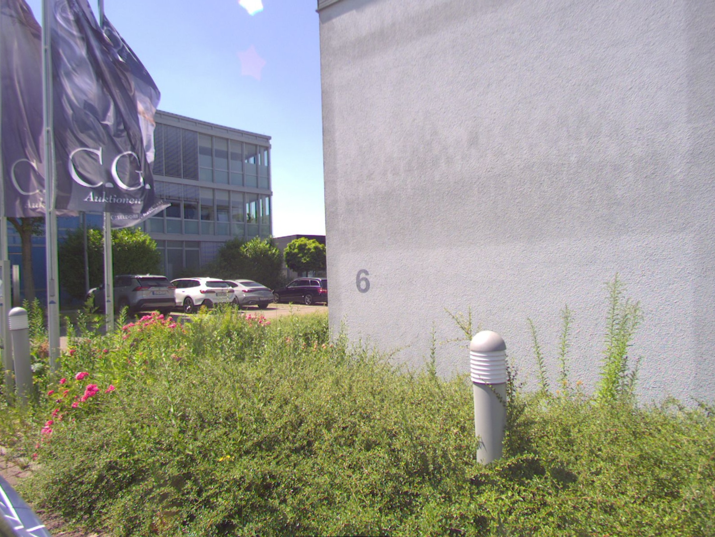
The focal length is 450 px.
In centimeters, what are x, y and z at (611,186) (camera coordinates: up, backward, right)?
(97, -543, 308)

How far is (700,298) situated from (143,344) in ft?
28.2

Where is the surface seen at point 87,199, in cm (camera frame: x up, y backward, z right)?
(85, -561, -342)

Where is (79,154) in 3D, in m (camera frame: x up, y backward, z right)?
(1.38, -5.52, -3.47)

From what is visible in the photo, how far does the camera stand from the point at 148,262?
2313cm

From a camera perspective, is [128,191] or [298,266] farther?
[298,266]

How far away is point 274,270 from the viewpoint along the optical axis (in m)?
29.5

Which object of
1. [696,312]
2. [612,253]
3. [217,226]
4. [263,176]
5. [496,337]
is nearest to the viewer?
[696,312]

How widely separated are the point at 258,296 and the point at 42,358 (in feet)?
46.8

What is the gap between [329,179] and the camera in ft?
26.3

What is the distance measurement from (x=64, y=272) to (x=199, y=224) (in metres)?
9.95

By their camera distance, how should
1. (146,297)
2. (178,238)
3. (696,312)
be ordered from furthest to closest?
1. (178,238)
2. (146,297)
3. (696,312)

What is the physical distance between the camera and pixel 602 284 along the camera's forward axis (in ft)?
18.2

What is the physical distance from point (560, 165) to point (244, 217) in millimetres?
29088

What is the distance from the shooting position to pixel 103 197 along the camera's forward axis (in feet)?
18.7

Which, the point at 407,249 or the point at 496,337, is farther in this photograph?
the point at 407,249

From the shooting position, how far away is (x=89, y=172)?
5600 mm

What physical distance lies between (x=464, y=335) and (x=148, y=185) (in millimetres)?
4802

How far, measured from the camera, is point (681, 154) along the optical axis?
5042 mm

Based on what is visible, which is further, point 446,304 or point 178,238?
point 178,238

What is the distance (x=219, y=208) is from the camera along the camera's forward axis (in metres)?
36.2

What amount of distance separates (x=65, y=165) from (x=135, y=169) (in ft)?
2.57

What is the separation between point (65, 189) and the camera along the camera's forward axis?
5.42m
